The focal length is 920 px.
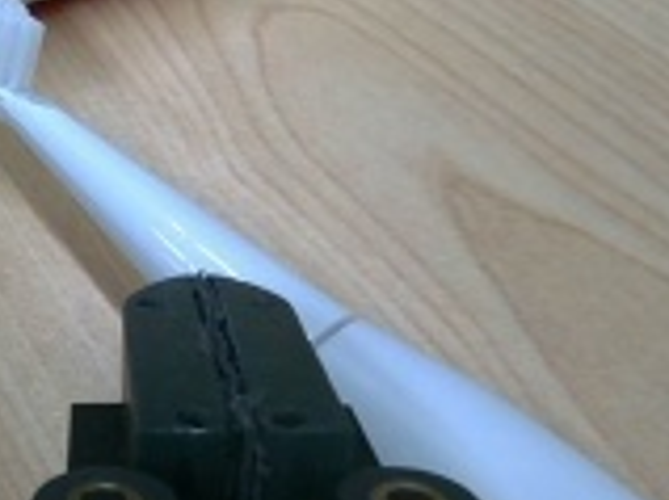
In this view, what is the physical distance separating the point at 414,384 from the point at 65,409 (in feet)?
0.158

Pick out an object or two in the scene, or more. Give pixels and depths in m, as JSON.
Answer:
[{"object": "toothbrush", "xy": [115, 178], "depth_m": 0.121}]

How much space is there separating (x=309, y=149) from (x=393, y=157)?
0.012 meters

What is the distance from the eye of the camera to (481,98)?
0.476 feet

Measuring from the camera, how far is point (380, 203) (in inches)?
5.31

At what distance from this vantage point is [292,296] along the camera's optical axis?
103mm

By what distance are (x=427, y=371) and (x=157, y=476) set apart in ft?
0.111

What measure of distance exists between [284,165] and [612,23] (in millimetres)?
55

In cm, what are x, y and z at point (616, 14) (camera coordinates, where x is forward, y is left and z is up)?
(15.4, -4.1, 3.6)

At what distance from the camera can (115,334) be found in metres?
0.122

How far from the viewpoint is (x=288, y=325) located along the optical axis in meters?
0.091

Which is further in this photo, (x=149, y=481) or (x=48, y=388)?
(x=48, y=388)

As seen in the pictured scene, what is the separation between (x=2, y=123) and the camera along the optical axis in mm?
138

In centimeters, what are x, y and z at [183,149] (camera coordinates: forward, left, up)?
(13.8, 2.3, 1.5)

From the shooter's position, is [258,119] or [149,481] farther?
[258,119]

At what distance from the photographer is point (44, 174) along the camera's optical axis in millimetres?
135

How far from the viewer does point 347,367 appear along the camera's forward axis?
97 mm

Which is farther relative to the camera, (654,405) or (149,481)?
(654,405)
